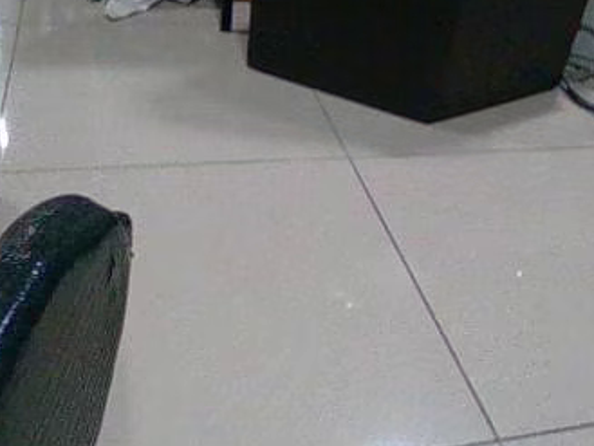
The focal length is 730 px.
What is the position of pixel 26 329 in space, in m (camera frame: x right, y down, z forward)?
(-0.025, 0.010, 0.069)

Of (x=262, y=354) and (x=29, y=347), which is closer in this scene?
(x=29, y=347)

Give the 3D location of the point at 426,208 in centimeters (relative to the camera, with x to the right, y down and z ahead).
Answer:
(19.2, -2.1, 107.2)

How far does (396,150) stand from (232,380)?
0.545 m

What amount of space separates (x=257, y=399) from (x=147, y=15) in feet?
3.247

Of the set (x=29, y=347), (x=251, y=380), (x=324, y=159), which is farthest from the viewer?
(x=324, y=159)

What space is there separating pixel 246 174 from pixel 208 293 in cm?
25.7

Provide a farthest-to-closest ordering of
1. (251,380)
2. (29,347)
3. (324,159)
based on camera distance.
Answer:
1. (324,159)
2. (251,380)
3. (29,347)

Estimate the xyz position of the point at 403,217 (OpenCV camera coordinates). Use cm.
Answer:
(15.4, -0.8, 104.9)

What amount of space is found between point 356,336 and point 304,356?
7.1 centimetres

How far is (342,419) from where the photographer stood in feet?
2.512

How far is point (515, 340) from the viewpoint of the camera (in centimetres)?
88.2

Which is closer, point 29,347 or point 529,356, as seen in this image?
point 29,347

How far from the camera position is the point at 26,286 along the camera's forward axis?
0.073 metres

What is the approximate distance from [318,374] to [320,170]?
0.394m

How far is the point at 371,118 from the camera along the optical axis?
1.263 meters

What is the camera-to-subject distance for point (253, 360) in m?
0.813

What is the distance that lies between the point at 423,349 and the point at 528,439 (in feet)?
0.484

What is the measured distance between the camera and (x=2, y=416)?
65 millimetres

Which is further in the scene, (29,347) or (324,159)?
(324,159)

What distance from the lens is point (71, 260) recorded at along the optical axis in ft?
0.263

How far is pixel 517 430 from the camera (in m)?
0.783

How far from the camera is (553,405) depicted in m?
0.815
